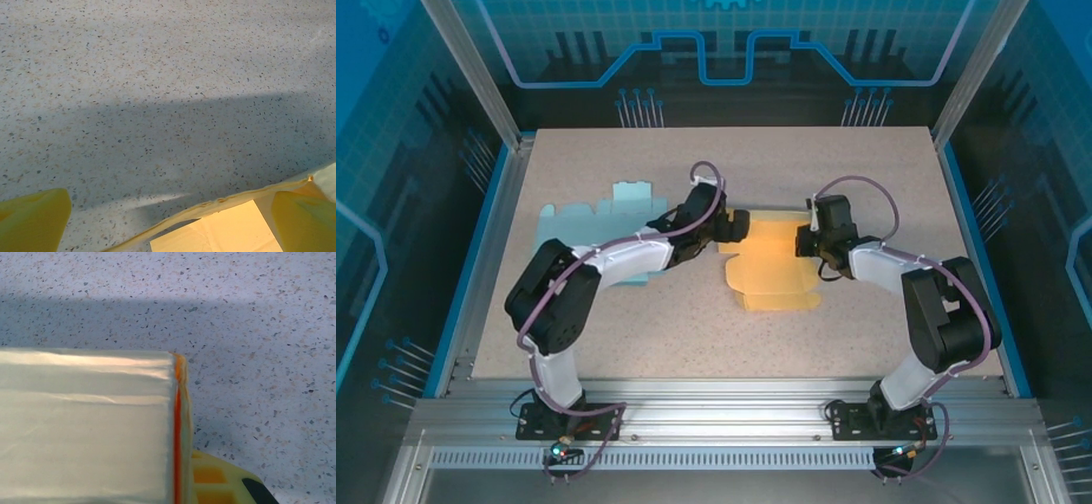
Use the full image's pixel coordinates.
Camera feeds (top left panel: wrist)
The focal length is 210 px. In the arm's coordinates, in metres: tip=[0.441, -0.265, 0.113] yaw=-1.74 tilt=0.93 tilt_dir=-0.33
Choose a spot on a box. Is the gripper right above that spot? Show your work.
Box: at (226, 201)
Spot straight below the gripper: (148, 210)
Offset right in the picture ≈ 0.071 m
Offset up in the picture ≈ 0.009 m
Picture right, in the arm's axes = (cos(yaw), sin(yaw)) = (cos(-1.74), sin(-1.74)) = (-0.168, -0.986)
Picture up, in the arm's axes = (-sin(yaw), cos(yaw)) = (0.986, -0.168)
Move = offset right * picture right + offset up * picture up = 0.071 * (-0.168, -0.986) + 0.009 * (0.986, -0.168) = (-0.003, -0.072) m
Goal = tip + move = (0.441, -0.265) + (-0.003, -0.072) = (0.438, -0.337) m
Length of the move = sqrt((-0.003)^2 + (-0.072)^2) = 0.072 m
Lined up (within 0.02 m)? 0.072 >= 0.02, so no
